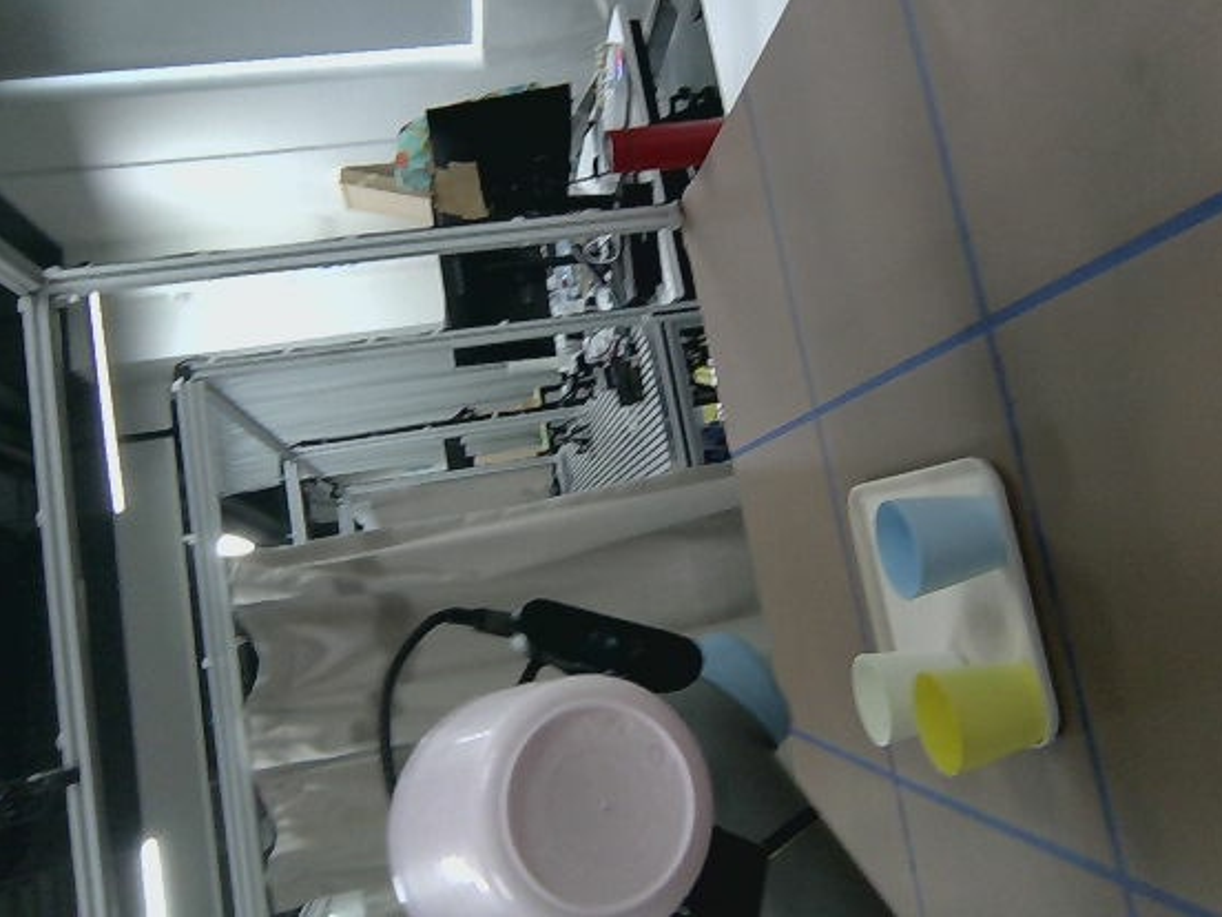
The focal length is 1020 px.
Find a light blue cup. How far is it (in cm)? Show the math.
Location: (937, 541)
Edge pixels: (879, 556), (996, 517)
Span in the image = sqrt((996 - 879)^2 + (556 - 517)^2) = 123 px
Real span: about 9.6 cm
Depth = focal length * real span / span in the image = 1020 * 9.6 / 123 = 79.6 cm
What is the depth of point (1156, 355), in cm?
58.5
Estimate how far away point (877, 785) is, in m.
1.123
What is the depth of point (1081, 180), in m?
0.626
